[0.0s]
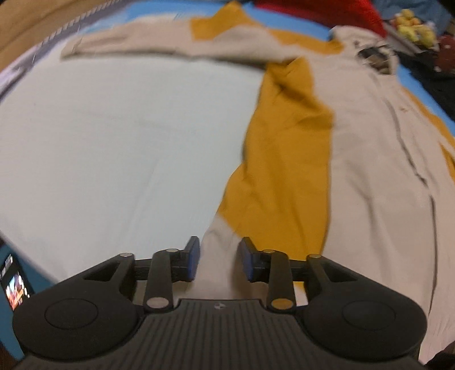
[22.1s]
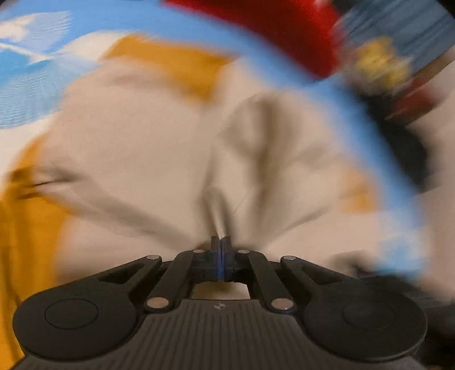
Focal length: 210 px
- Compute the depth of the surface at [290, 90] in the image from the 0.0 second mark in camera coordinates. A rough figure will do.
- The surface at [290, 90] in the image from the 0.0 second mark sits about 252 millimetres away.
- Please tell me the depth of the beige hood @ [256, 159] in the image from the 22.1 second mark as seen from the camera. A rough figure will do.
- That's 206 millimetres.
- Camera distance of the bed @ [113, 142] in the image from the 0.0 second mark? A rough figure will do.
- Its depth is about 203 millimetres.
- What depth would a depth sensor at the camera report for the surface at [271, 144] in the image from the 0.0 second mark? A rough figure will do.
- Maybe 197 millimetres.
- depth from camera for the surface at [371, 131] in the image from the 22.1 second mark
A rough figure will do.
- Around 590 millimetres.
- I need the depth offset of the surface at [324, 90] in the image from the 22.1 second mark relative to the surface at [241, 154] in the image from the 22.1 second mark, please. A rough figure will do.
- 309 millimetres more distance.
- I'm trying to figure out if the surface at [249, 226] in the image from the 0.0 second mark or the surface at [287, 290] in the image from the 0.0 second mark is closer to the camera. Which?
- The surface at [287, 290] in the image from the 0.0 second mark is nearer.
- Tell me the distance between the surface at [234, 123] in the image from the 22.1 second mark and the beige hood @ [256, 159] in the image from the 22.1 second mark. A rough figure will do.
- Best guess: 43 millimetres.
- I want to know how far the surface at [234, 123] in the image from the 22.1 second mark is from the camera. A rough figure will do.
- 210 millimetres.
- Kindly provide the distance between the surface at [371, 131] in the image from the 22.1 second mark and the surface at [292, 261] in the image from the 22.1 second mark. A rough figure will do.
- 743 millimetres
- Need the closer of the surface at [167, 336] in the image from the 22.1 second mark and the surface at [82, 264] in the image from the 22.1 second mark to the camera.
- The surface at [167, 336] in the image from the 22.1 second mark, it seems.
